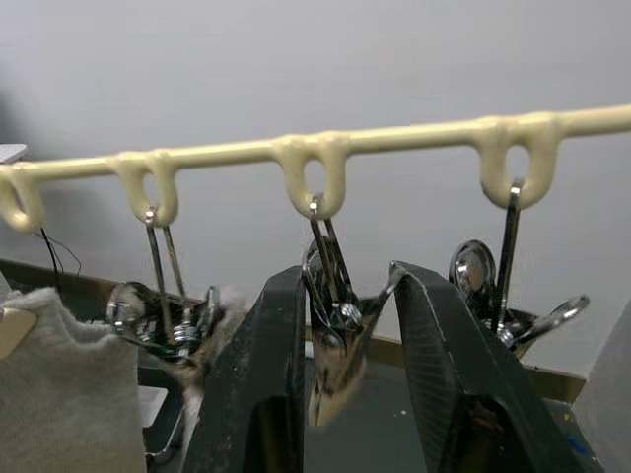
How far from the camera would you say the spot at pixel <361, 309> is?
The camera is 9.8 centimetres from the spot at pixel <361, 309>.
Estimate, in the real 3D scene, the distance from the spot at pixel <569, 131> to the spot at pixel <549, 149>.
It's about 0.7 centimetres.
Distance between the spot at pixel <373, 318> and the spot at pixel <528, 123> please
The distance is about 5.7 centimetres.
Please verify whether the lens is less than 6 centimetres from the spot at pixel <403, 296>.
No.
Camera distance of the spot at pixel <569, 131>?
Roughly 8.4 centimetres.
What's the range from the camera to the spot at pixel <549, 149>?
It's roughly 8.3 centimetres from the lens.
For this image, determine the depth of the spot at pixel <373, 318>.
9.9 centimetres.
